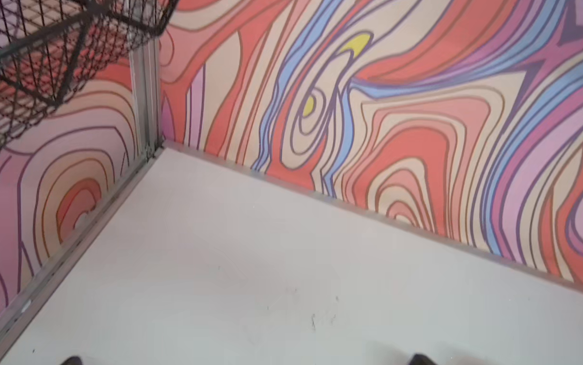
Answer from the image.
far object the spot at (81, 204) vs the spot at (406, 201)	The spot at (406, 201)
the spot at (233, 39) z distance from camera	19 inches
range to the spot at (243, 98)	21 inches
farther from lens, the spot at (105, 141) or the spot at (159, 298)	The spot at (105, 141)
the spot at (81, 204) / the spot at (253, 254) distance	11 inches
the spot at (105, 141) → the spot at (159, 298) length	10 inches
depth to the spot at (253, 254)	18 inches
